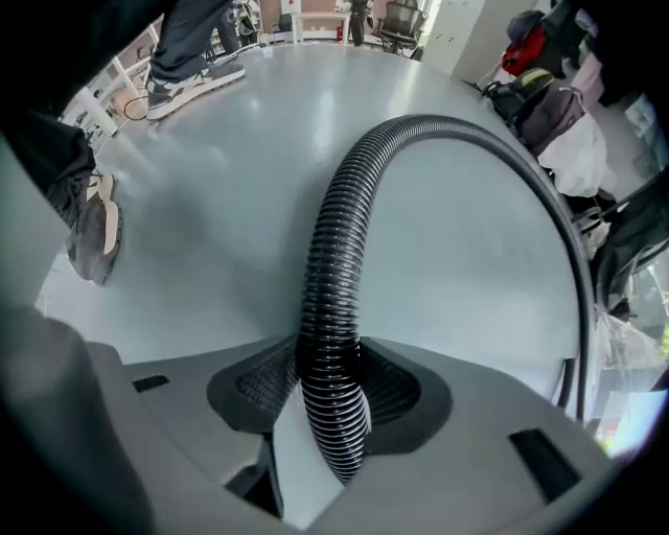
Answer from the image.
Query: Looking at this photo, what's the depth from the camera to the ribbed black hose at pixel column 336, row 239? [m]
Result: ~0.103 m
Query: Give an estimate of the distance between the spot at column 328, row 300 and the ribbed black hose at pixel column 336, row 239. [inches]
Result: ~1.6 in
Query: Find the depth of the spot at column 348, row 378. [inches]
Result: ~3.5 in
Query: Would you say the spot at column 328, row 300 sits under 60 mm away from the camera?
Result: Nope
